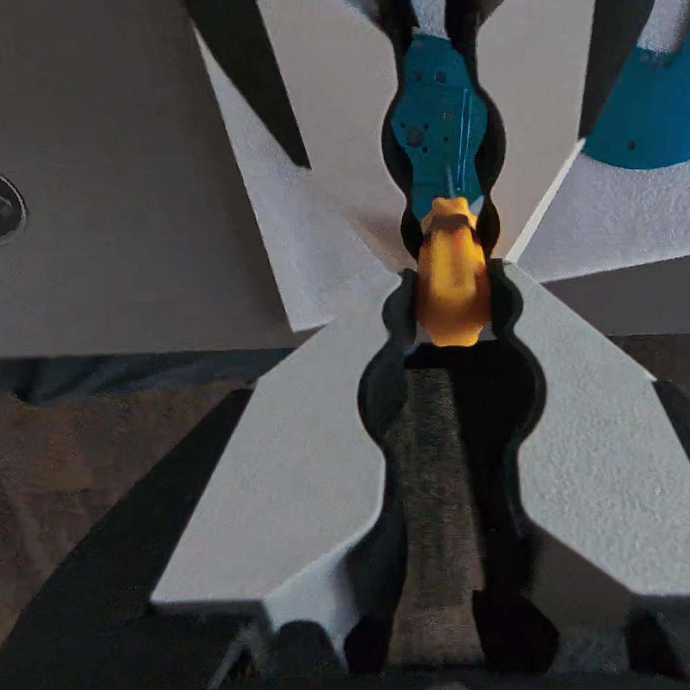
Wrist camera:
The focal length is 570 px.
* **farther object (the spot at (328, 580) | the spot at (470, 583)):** the spot at (470, 583)
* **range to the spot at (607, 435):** 7.9 cm
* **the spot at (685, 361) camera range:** 105.7 cm
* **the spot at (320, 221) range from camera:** 26.8 cm
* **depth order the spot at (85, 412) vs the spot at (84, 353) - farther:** the spot at (85, 412)
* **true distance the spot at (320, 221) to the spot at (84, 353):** 13.8 cm
